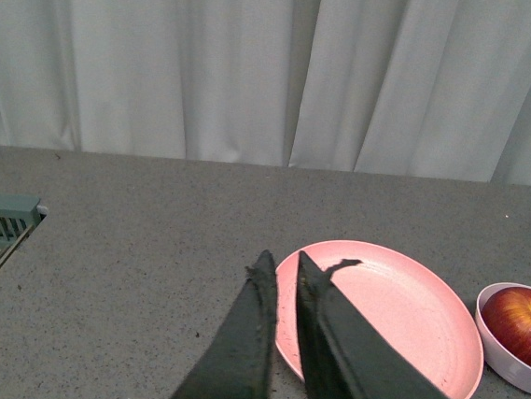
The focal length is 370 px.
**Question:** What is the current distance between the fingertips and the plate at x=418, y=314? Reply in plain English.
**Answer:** 0.398 meters.

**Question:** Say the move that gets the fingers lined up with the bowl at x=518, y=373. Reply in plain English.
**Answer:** Roughly 0.254 meters right and 0.262 meters down.

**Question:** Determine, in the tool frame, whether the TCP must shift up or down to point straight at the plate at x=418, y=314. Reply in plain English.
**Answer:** Move down.

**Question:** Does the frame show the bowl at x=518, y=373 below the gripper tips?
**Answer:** Yes.

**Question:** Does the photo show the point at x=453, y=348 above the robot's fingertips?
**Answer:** No.

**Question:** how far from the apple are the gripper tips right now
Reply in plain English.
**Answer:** Roughly 0.389 meters.

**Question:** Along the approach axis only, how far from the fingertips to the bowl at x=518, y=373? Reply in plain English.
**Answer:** About 0.143 meters along the axis.

